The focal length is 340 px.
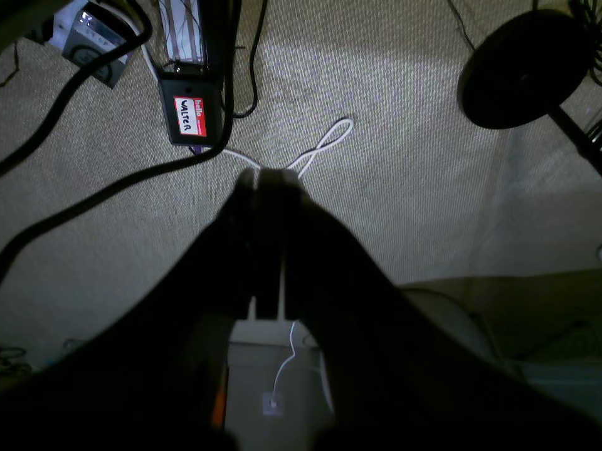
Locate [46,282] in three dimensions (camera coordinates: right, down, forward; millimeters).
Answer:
(-867, 193, 1102)

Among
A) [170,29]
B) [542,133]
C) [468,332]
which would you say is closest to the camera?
[170,29]

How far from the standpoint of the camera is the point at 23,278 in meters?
1.082

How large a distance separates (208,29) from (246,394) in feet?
4.625

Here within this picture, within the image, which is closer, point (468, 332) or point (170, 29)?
point (170, 29)

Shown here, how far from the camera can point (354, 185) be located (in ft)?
2.828

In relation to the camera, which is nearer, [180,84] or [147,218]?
[180,84]

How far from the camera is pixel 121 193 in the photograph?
83.7 centimetres

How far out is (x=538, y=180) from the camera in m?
0.865

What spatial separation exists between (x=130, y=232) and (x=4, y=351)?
3.933 ft

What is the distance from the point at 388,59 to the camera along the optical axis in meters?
0.643

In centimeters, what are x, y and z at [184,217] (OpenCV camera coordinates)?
(-31.9, -2.2, 91.6)

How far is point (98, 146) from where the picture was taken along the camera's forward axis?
2.403ft

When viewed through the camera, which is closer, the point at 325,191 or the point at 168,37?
the point at 168,37

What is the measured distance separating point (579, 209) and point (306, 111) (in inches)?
30.52

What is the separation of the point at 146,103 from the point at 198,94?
15.6 cm

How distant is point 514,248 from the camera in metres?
1.062

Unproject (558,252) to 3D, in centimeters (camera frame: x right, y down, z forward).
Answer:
(76.4, 8.0, 108.3)

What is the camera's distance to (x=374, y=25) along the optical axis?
0.600 m

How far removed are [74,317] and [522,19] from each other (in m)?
1.600

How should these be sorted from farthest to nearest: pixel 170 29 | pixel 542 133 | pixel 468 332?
pixel 468 332
pixel 542 133
pixel 170 29

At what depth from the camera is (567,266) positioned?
1.143 meters

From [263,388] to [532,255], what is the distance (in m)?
1.139
